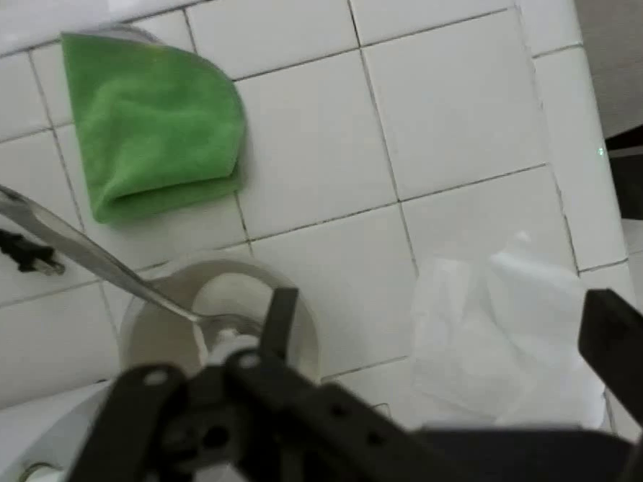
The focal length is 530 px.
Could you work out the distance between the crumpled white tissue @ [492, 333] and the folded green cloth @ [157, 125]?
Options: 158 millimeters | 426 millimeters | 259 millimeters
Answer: 259 millimeters
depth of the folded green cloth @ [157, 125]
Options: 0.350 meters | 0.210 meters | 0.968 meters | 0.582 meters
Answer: 0.350 meters
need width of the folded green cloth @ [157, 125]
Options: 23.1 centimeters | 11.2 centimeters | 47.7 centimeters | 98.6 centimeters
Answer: 11.2 centimeters
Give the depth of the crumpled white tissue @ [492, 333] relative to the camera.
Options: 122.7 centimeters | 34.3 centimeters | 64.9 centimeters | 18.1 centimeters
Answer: 34.3 centimeters
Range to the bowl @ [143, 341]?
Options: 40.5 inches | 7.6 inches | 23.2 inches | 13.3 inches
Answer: 13.3 inches
